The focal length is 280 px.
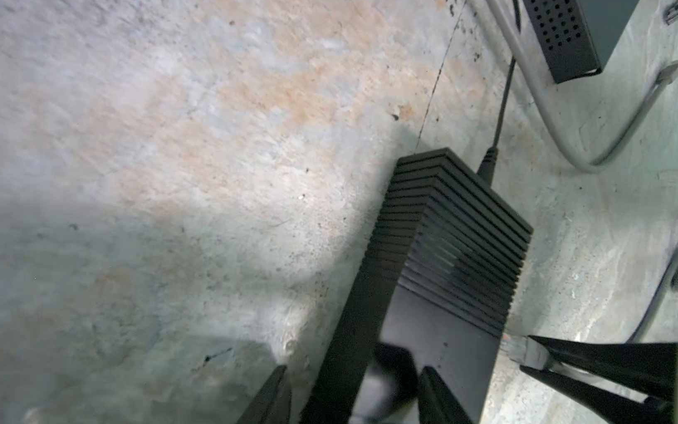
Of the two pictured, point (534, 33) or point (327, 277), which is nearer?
point (327, 277)

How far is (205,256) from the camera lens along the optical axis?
0.09 metres

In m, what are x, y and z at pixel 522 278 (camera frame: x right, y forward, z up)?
(0.115, 0.168, -0.039)

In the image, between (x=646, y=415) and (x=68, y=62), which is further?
(x=646, y=415)

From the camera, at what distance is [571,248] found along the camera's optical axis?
19.8 centimetres

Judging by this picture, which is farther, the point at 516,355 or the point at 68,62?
the point at 516,355

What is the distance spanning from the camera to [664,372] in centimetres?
10.7

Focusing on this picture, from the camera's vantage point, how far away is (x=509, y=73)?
0.16 meters

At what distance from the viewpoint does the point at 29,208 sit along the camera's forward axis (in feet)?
0.23

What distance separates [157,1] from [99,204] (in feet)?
0.19

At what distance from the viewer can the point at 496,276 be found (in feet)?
0.37

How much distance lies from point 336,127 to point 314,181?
0.02 metres

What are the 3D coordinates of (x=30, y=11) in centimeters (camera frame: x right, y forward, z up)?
(-7.5, 7.3, 4.6)

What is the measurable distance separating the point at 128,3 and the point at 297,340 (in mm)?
109

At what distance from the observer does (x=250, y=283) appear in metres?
0.10

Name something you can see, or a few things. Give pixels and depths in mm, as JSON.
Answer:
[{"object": "plug", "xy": [518, 349], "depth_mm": 139}]

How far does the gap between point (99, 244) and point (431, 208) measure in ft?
0.32

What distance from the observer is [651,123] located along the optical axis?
0.28 m
